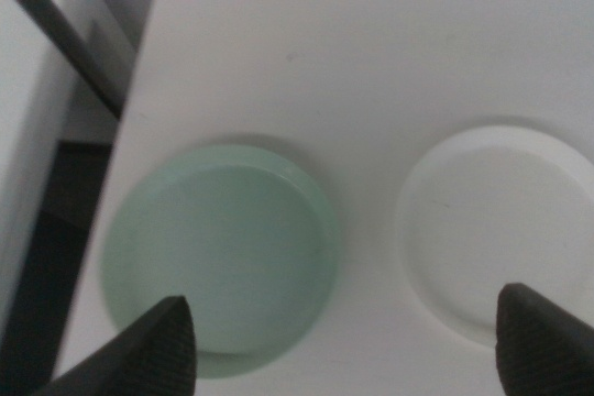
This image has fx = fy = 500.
How much space is there between your fingertips and the green bowl at (221, 238)? Answer in cm. Tell me briefly. -> The green bowl at (221, 238) lies roughly 31 cm from the fingertips.
